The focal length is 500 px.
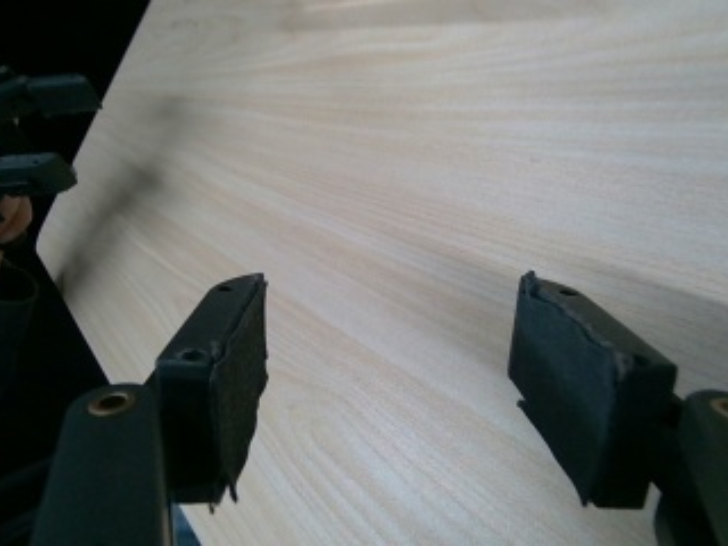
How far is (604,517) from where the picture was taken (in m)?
0.110

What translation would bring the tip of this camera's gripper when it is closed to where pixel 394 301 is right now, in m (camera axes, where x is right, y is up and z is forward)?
(0.007, -0.004, 0.062)

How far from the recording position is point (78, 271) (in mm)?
412

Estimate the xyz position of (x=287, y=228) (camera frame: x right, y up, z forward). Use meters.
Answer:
(-0.036, 0.021, 0.231)

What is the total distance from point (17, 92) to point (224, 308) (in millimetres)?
330

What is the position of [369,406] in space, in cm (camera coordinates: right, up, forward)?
(0.2, -4.5, 16.7)

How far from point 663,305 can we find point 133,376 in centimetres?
26.9

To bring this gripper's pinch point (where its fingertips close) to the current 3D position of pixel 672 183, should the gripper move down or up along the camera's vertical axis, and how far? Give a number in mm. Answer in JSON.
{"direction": "up", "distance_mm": 29}

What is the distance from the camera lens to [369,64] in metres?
0.229

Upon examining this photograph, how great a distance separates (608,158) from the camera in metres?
0.141

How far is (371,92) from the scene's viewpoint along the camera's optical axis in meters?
0.222

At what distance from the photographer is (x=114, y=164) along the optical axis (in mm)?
439

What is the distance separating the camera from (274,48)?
29.9cm

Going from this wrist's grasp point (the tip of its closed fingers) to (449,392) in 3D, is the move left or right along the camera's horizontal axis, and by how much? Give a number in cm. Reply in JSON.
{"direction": "right", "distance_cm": 2.2}

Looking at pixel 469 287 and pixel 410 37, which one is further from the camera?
pixel 410 37

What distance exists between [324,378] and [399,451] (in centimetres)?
4.3

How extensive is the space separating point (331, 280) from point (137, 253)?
7.99 inches

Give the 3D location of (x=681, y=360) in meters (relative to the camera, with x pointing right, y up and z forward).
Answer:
(0.072, -0.020, 0.114)

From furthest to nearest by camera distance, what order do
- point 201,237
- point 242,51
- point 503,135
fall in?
point 242,51, point 201,237, point 503,135

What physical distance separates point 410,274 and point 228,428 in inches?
4.27

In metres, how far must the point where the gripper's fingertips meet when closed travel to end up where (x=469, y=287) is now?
0.053

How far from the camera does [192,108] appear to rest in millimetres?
358

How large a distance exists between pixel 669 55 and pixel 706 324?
76 mm

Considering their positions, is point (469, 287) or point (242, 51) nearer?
point (469, 287)

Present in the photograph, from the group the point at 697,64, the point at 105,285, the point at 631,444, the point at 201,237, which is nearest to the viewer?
the point at 631,444

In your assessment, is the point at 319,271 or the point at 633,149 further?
the point at 319,271

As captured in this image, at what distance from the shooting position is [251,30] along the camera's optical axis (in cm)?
32.9
